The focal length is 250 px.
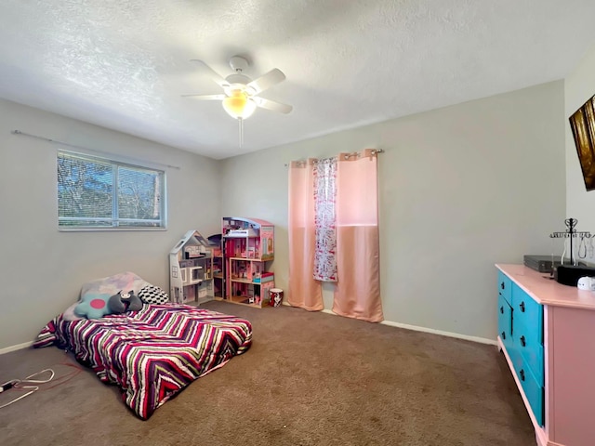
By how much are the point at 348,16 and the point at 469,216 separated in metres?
2.08

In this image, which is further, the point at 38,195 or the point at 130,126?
the point at 130,126

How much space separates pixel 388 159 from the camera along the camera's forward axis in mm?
2928

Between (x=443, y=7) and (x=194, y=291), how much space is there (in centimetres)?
407

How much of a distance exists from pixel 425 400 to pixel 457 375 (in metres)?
0.45

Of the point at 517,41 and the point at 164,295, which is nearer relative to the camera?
the point at 517,41

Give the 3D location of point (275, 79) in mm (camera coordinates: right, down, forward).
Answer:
(-145, -952, 1681)

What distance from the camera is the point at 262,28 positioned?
5.10ft

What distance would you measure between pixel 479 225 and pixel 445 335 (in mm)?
1167

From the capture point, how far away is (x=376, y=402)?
5.37 ft

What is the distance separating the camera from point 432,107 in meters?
2.61

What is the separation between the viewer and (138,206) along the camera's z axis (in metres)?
3.43

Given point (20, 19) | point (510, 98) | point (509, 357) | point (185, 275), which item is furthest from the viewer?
point (185, 275)

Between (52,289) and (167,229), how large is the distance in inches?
54.1

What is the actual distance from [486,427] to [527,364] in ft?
1.39

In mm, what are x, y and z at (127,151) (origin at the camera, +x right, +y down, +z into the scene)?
(-2184, -916, 3264)

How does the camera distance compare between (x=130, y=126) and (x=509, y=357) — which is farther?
(x=130, y=126)

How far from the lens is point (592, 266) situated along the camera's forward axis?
5.31 ft

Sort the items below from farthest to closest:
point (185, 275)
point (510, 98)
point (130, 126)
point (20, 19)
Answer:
point (185, 275) > point (130, 126) > point (510, 98) > point (20, 19)

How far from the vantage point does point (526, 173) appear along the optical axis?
227 centimetres

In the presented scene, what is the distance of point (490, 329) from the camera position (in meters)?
2.42

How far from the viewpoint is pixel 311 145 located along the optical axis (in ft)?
11.6

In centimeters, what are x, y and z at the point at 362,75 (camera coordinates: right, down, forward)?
(52, -119, 205)
